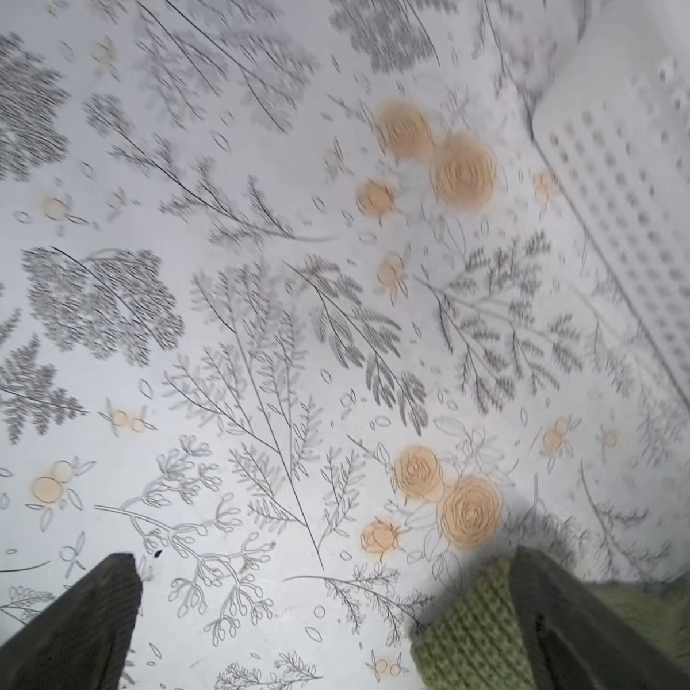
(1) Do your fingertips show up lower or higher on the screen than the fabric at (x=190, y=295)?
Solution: lower
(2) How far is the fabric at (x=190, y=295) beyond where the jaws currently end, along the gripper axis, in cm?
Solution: 12.1
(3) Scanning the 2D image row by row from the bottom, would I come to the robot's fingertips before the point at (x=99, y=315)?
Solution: yes
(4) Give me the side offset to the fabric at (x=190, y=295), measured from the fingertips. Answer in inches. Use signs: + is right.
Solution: -2.5
